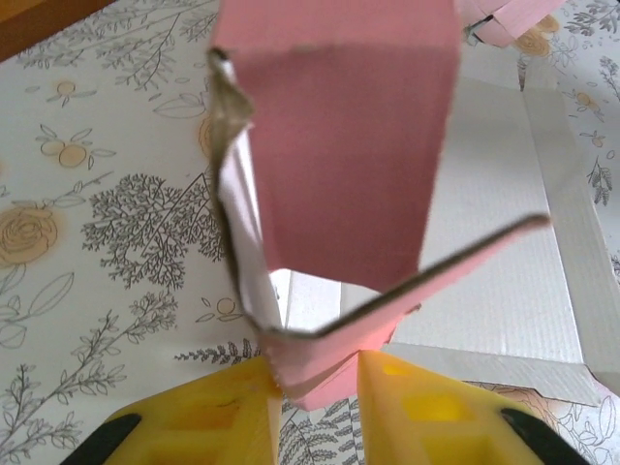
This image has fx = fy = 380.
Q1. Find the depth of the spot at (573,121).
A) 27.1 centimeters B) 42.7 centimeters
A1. A

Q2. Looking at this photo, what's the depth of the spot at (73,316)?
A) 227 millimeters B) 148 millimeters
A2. B

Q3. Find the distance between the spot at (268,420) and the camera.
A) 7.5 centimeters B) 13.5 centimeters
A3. A

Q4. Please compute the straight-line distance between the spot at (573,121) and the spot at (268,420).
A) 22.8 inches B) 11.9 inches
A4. B

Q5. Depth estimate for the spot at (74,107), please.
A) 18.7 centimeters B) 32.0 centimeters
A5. A

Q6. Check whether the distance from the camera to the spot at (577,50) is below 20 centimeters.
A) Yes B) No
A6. B

